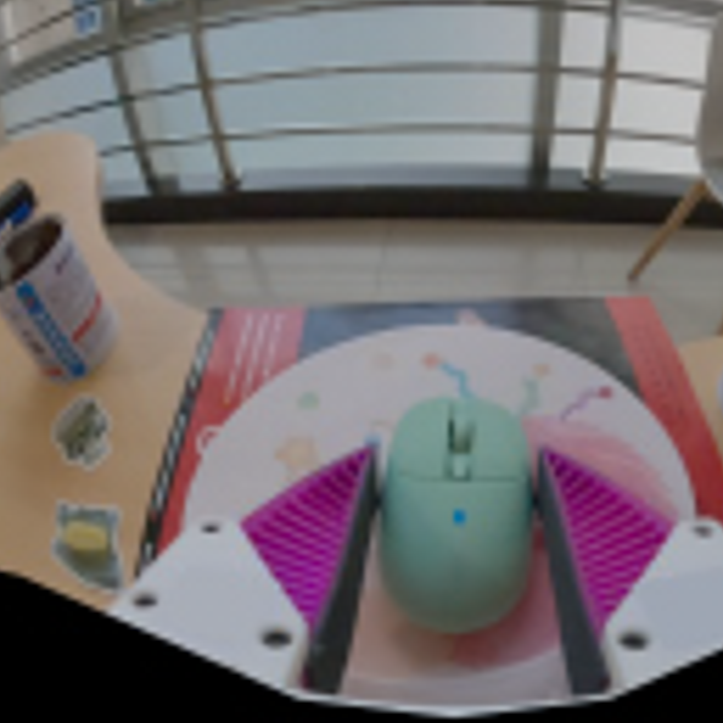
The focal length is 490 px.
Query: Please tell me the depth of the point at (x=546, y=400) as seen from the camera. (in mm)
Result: 226 mm.
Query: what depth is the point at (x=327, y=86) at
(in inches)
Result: 54.8 in.
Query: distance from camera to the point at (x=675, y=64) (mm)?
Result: 1065 mm.
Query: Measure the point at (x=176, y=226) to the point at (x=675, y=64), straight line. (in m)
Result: 1.910 m.
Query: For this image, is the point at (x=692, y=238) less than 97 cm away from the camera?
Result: No.
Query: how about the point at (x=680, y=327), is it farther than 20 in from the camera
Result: Yes.
